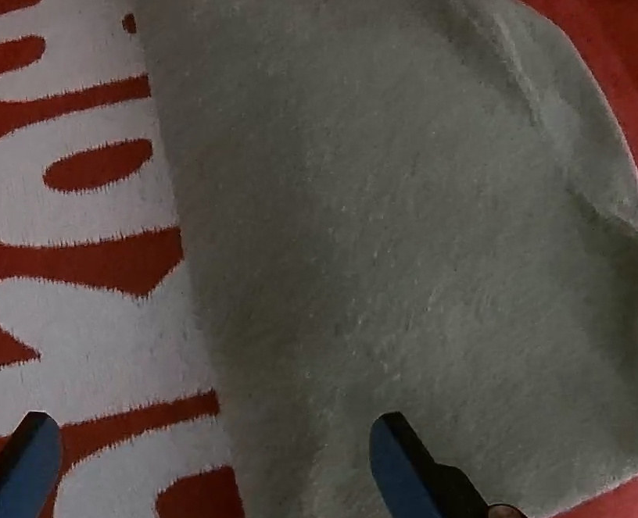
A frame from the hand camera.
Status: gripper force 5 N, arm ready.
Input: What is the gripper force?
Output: The gripper force is 5 N.
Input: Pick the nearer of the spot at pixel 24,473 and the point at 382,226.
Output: Going with the spot at pixel 24,473.
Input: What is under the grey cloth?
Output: A red and white patterned fabric is under the grey cloth.
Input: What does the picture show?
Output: A gripper's two blue and black fingers are over a plain grey cloth, which lies on a red and white patterned fabric.
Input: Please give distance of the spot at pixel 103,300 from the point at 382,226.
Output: Close to 9.7 cm.
